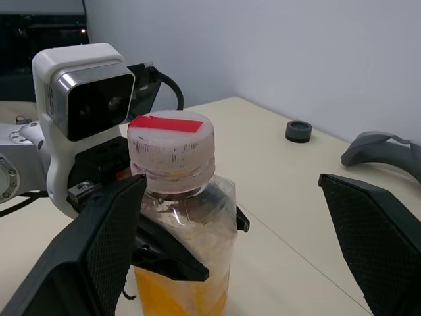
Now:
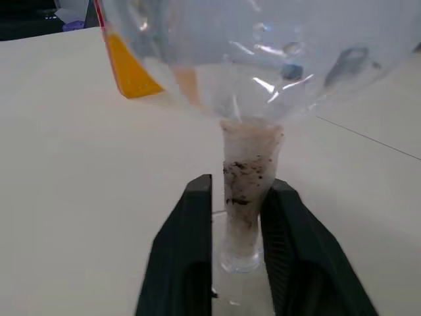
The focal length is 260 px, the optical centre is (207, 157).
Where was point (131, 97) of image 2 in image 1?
hidden
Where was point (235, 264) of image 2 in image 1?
out of view
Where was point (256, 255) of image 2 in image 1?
out of view
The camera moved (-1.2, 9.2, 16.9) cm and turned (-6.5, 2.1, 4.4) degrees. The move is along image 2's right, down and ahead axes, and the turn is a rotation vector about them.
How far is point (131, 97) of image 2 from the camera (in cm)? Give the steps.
Same point in image 1: hidden, so can't triangulate
Depth ~ 27.5 cm
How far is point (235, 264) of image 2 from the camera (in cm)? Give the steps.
Same point in image 1: out of view, so can't triangulate
Depth ~ 10.2 cm
